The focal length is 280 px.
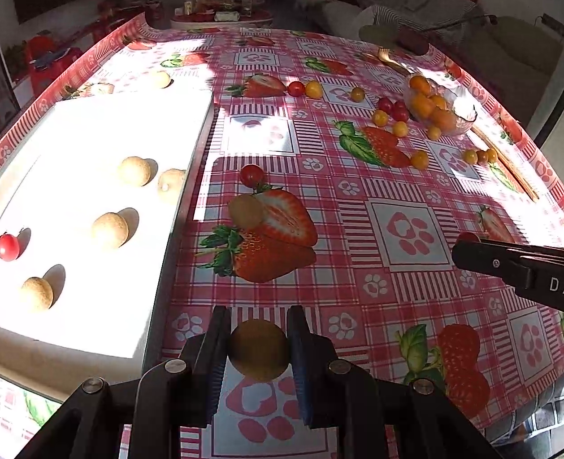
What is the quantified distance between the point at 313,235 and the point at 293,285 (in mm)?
45

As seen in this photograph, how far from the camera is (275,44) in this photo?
1.599 feet

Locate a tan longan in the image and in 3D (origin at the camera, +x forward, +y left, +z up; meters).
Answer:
(258, 350), at (0.097, 0.008, -0.045)

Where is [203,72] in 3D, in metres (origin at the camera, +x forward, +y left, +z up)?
(0.365, 0.115, 0.244)

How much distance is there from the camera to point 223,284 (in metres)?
0.17

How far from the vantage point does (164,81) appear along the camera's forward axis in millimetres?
317

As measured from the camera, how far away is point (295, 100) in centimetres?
33.0

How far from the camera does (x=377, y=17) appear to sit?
119.9 centimetres

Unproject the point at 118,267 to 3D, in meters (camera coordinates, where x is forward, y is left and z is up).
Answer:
(0.162, 0.110, -0.025)

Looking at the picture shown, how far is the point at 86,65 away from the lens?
30.6cm

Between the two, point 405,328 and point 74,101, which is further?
point 74,101

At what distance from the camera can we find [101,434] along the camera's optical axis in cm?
4.2

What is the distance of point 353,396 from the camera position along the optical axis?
6.0 cm

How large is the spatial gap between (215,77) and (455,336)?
420mm

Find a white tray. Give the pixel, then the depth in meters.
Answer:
(77, 331), 0.130 meters

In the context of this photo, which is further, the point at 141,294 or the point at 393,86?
the point at 393,86

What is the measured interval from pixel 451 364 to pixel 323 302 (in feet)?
0.36

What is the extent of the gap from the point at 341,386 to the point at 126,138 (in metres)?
0.29

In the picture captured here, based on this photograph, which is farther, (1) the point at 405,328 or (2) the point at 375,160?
(2) the point at 375,160
